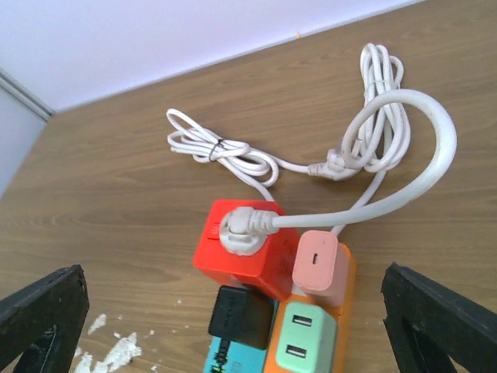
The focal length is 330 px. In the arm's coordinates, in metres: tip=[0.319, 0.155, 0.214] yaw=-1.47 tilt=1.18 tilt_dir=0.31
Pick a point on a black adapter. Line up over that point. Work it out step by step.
Black adapter: at (241, 319)
Spot straight below the gripper: (359, 372)
Offset right in the image ≈ -0.057 m
Offset up in the image ≈ 0.026 m
Image right, in the arm's axes = (cos(yaw), sin(yaw)) = (cos(-1.47), sin(-1.47)) = (0.101, -0.995)
Image up, in the arm's axes = (-sin(yaw), cos(yaw)) = (0.995, 0.101)
Move = offset right × image right + offset up × image up = -0.057 × (0.101, -0.995) + 0.026 × (0.995, 0.101) = (0.020, 0.059) m
Target = tip + move = (0.319, 0.155) + (0.020, 0.059) = (0.339, 0.214) m
Length of the move = √(0.020² + 0.059²) = 0.062 m
Lined up before the move (within 0.02 m)? 0.062 ≥ 0.02, so no
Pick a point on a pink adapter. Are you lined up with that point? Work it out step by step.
Pink adapter: at (322, 262)
Spot straight below the gripper: (359, 372)
Offset right in the image ≈ 0.003 m
Offset up in the image ≈ 0.056 m
Image right, in the arm's axes = (cos(yaw), sin(yaw)) = (cos(-1.47), sin(-1.47)) = (0.101, -0.995)
Image up, in the arm's axes = (-sin(yaw), cos(yaw)) = (0.995, 0.101)
Move = offset right × image right + offset up × image up = 0.003 × (0.101, -0.995) + 0.056 × (0.995, 0.101) = (0.056, 0.003) m
Target = tip + move = (0.319, 0.155) + (0.056, 0.003) = (0.375, 0.158) m
Length of the move = √(0.056² + 0.003²) = 0.056 m
Lined up (within 0.02 m)? 0.056 ≥ 0.02, so no
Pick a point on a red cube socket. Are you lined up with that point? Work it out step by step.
Red cube socket: at (265, 269)
Spot straight below the gripper: (359, 372)
Offset right in the image ≈ -0.034 m
Offset up in the image ≈ 0.054 m
Image right, in the arm's axes = (cos(yaw), sin(yaw)) = (cos(-1.47), sin(-1.47)) = (0.101, -0.995)
Image up, in the arm's axes = (-sin(yaw), cos(yaw)) = (0.995, 0.101)
Move = offset right × image right + offset up × image up = -0.034 × (0.101, -0.995) + 0.054 × (0.995, 0.101) = (0.050, 0.039) m
Target = tip + move = (0.319, 0.155) + (0.050, 0.039) = (0.369, 0.194) m
Length of the move = √(0.050² + 0.039²) = 0.063 m
Lined up (within 0.02 m)? 0.063 ≥ 0.02, so no
